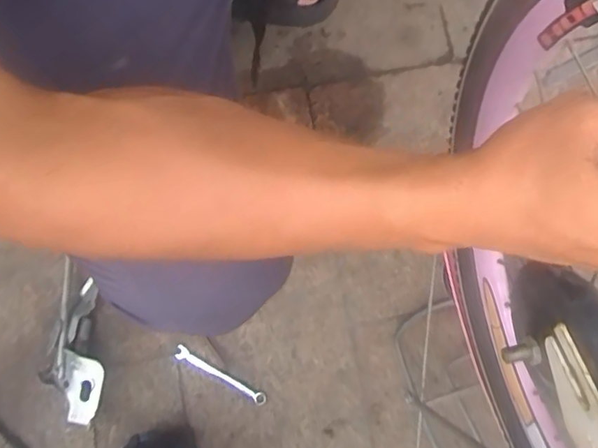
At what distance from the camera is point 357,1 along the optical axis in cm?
69.4

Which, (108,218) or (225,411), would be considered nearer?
(108,218)

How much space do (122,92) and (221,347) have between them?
0.389 m

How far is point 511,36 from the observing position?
0.382m

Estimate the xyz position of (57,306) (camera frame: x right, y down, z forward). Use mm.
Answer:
(-263, 90, 605)

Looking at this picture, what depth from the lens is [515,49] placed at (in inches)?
15.13

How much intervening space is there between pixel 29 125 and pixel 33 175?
0.022m

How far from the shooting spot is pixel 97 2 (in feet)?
1.086

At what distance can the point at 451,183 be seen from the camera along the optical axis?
0.245 meters

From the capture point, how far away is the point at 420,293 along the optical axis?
0.626 meters

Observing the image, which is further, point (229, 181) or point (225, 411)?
point (225, 411)

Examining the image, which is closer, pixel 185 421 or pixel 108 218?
pixel 108 218

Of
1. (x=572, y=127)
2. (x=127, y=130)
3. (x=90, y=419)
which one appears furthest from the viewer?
(x=90, y=419)

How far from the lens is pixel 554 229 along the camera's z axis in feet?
0.768

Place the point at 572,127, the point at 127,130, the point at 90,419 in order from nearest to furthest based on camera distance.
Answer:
1. the point at 572,127
2. the point at 127,130
3. the point at 90,419

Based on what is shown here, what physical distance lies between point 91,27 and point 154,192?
14.4 cm

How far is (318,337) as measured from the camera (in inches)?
24.27

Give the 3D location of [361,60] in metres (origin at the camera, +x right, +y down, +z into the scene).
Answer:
(0.076, -0.200, 0.678)

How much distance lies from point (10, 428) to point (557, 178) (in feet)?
1.918

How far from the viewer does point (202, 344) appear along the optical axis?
0.614 metres

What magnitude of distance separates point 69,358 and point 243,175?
419mm

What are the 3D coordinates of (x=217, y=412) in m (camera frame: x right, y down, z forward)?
(-0.088, 0.203, 0.598)

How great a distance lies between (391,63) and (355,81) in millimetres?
51
